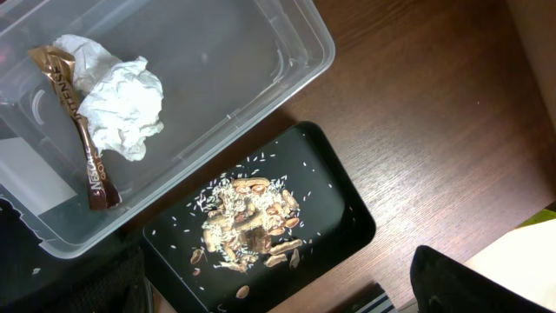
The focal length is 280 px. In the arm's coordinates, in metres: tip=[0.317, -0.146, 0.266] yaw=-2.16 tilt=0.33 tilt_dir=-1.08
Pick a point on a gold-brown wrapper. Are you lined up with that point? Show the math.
Gold-brown wrapper: at (55, 61)
Spot straight below the gripper: (243, 152)
Error right in the image ≈ -0.182 m
Error up in the image ≈ 0.097 m
Image right, in the arm's axes = (cos(yaw), sin(yaw)) = (cos(-2.16), sin(-2.16)) = (-0.556, -0.831)
Image up, in the arm's axes = (-sin(yaw), cos(yaw)) = (0.831, -0.556)
Move = error right × image right + error up × image up = -0.182 × (-0.556, -0.831) + 0.097 × (0.831, -0.556) = (0.182, 0.097) m
Goal = tip + move = (0.317, -0.146) + (0.182, 0.097) = (0.499, -0.049) m
Length of the move = √(0.182² + 0.097²) = 0.206 m
Lined up (within 0.02 m)? 0.206 ≥ 0.02, so no
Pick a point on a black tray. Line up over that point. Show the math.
Black tray: at (334, 216)
Spot straight below the gripper: (243, 152)
Error right in the image ≈ 0.128 m
Error up in the image ≈ -0.092 m
Image right, in the arm's axes = (cos(yaw), sin(yaw)) = (cos(-2.16), sin(-2.16)) = (-0.556, -0.831)
Image up, in the arm's axes = (-sin(yaw), cos(yaw)) = (0.831, -0.556)
Move = error right × image right + error up × image up = 0.128 × (-0.556, -0.831) + (-0.092) × (0.831, -0.556) = (-0.148, -0.055) m
Goal = tip + move = (0.317, -0.146) + (-0.148, -0.055) = (0.169, -0.201) m
Length of the move = √((-0.148)² + (-0.055)²) = 0.158 m
Lined up before moving (within 0.02 m)? 0.158 ≥ 0.02, so no
